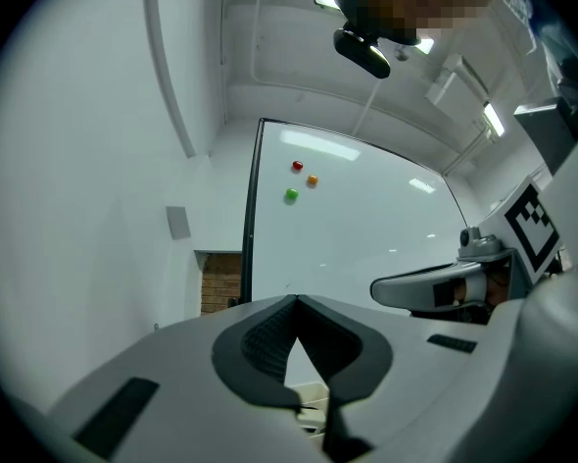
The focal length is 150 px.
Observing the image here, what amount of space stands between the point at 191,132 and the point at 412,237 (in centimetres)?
143.9

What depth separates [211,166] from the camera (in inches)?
44.95

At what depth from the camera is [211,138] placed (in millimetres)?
1222

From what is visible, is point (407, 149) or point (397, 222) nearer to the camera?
point (397, 222)

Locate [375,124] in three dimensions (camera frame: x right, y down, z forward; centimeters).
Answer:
(121.1, -150.7, 159.7)

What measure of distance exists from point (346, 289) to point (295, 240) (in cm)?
14.6

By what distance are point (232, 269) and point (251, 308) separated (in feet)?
3.528

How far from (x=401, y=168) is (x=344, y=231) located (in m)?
0.505

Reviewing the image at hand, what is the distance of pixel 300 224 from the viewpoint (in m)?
0.318

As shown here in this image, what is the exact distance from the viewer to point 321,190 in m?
0.367

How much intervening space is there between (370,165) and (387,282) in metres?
0.504

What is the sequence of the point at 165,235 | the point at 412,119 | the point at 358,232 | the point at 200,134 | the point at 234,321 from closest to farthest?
the point at 234,321, the point at 358,232, the point at 165,235, the point at 200,134, the point at 412,119

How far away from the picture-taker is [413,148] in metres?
1.891

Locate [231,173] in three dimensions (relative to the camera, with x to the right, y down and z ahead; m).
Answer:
(-0.509, -0.511, 1.210)

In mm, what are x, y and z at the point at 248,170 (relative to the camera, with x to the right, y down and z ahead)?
(-369, -548, 1248)

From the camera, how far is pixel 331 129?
174.3 cm

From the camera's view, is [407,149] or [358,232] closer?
[358,232]

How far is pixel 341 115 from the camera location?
1532 millimetres

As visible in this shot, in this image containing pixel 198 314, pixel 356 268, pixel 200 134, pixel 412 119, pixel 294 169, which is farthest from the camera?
pixel 412 119

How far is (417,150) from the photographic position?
1911 mm

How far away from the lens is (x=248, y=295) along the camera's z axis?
243mm

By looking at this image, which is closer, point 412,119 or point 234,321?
point 234,321

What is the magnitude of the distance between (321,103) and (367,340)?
6.934ft
